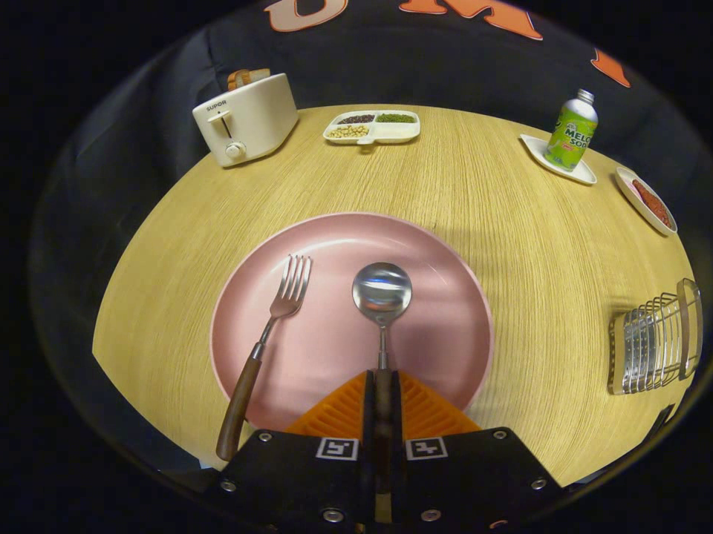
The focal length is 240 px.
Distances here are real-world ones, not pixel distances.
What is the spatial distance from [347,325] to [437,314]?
0.067m

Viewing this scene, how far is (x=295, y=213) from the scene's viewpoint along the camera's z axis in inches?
10.36

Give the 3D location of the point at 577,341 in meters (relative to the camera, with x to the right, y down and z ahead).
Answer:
(0.192, 0.074, 0.137)

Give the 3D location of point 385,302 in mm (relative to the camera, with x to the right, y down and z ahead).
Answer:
(20, 29, 173)

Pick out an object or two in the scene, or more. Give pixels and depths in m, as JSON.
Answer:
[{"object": "desk", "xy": [496, 222], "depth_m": 0.222}]

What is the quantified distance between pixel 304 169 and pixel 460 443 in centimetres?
36.5

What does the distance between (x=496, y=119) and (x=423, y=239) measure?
50.5 cm

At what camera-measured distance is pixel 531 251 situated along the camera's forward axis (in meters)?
0.197

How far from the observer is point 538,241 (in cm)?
20.2

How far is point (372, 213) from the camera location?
0.202 metres

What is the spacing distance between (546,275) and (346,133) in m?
0.371

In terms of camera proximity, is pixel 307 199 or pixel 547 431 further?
pixel 307 199

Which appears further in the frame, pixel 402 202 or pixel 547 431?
pixel 402 202

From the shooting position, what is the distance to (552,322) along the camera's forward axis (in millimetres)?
153

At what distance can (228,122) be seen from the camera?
0.871ft

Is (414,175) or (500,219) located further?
(414,175)

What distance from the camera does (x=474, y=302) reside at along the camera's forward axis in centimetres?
15.6

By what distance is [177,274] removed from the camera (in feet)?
0.795
